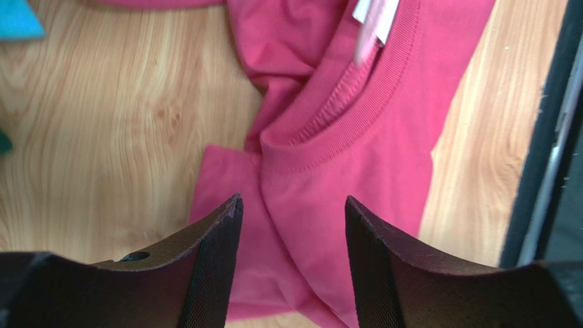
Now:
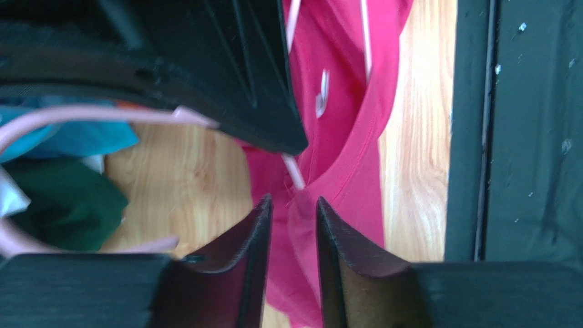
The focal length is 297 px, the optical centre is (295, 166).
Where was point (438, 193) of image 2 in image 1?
[507, 185]
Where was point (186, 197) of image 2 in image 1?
[134, 151]
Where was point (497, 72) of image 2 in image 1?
out of view
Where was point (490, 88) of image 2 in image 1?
out of view
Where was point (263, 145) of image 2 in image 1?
moved
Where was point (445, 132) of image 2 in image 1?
[532, 108]
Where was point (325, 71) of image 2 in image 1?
out of view
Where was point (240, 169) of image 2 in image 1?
[240, 116]
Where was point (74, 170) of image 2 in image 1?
out of view
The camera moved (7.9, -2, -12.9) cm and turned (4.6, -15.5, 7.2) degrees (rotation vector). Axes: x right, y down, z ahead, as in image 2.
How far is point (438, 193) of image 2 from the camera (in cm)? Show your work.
Same point in image 1: (507, 185)
Lens distortion: small
Corrected for the turn = (507, 185) rotated by (-4.6, 15.5, -7.2) degrees = (667, 177)
Parallax in x = 667 - 438 = 229 px
Pixels from centre = 667 - 295 = 372 px
Depth = (focal length × move right - pixels from centre × move ahead) / parallax = (297 × 7.9 - 372 × (-12.9)) / 229 = (2346.3 - (-4798.8)) / 229 = 7145.1 / 229 = 31.2 cm
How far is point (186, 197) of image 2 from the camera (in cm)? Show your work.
Same point in image 1: (134, 151)
Lens distortion: small
Corrected for the turn = (134, 151) rotated by (-4.6, 15.5, -7.2) degrees = (227, 189)
Parallax in x = 227 - 186 = 41 px
Pixels from centre = 227 - 295 = -68 px
Depth = (focal length × move right - pixels from centre × move ahead) / parallax = (297 × 7.9 - (-68) × (-12.9)) / 41 = (2346.3 - 877.2) / 41 = 1469.1 / 41 = 35.8 cm
